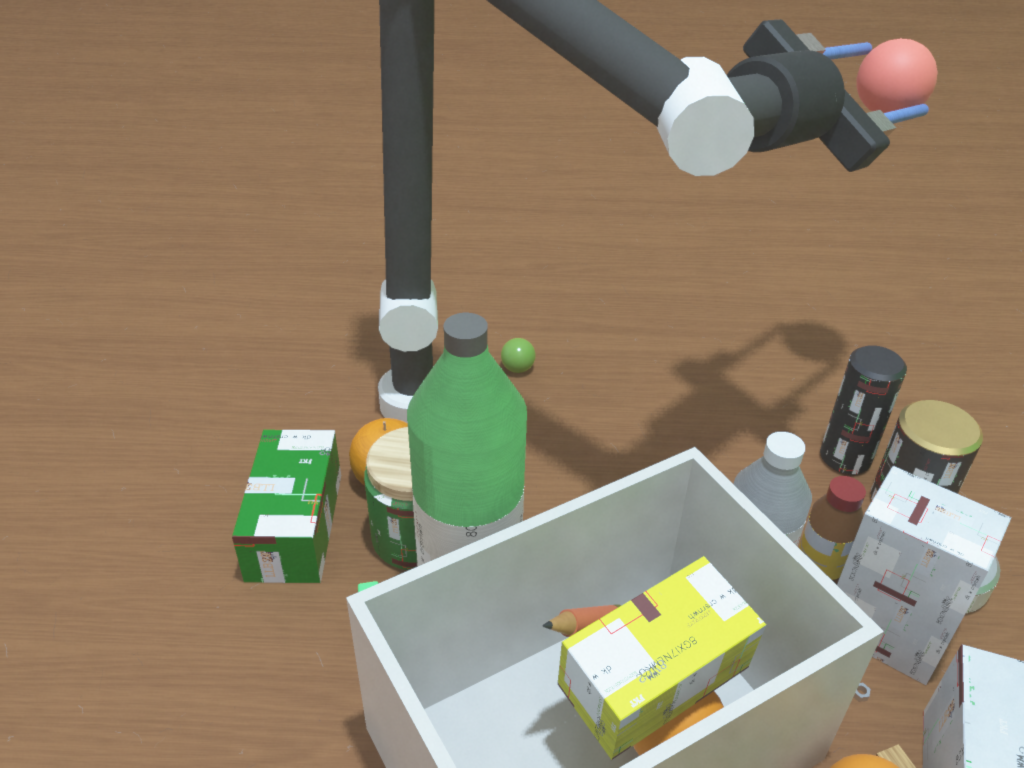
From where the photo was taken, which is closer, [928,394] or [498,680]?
[498,680]

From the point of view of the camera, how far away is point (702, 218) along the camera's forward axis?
4.469 ft

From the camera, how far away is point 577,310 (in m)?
1.186

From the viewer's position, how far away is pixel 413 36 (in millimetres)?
758

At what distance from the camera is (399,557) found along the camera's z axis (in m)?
0.856

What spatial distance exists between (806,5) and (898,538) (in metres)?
1.660

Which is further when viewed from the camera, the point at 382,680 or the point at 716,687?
the point at 716,687

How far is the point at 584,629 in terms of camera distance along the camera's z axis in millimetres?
656

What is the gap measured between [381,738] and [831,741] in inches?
13.42

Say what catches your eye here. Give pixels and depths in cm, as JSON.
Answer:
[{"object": "box", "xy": [919, 567], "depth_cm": 72.9}, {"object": "bottle", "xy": [834, 526], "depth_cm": 81.4}]

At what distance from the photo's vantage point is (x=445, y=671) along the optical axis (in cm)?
74.6

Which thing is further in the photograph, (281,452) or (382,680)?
(281,452)

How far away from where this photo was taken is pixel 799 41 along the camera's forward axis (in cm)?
75.2

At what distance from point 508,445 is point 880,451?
514mm

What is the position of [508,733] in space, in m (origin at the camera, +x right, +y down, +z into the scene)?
(-0.003, 0.276, 0.749)

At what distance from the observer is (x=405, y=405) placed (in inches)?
39.20

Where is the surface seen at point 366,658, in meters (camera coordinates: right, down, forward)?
(-0.100, 0.188, 0.649)

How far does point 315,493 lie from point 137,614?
18.5 cm
